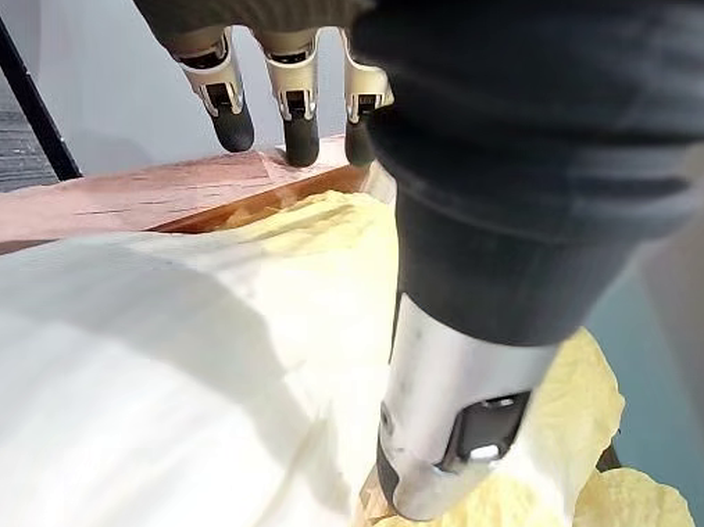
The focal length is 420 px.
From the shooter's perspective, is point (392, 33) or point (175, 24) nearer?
point (392, 33)

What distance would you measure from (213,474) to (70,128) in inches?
31.47

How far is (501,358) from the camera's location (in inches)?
2.74

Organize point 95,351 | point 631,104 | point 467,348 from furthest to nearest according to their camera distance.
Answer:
point 95,351
point 467,348
point 631,104

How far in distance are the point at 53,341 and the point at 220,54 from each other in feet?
0.312

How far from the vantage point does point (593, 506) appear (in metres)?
0.304

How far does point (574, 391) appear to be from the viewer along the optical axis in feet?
0.941

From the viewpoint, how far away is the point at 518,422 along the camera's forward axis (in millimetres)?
80

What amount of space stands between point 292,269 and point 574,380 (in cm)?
23.1

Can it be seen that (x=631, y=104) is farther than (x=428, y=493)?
No

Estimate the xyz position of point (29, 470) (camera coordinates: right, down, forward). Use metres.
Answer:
(-0.068, 0.044, 0.087)

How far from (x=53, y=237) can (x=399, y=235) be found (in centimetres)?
10.1

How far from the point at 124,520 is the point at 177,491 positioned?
1.2 cm

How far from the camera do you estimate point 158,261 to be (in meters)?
0.127

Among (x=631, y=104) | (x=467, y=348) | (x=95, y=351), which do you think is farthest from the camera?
(x=95, y=351)

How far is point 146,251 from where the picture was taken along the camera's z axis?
127 mm

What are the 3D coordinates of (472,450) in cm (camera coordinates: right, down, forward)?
(2.3, 3.6, 8.2)

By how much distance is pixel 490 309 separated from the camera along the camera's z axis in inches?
2.55

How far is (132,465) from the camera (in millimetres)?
98

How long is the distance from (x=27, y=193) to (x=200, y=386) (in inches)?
2.75

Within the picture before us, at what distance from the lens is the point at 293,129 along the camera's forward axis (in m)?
0.172

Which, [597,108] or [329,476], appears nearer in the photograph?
[597,108]

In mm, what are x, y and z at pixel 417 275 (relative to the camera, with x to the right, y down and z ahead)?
(11, 2, 70)
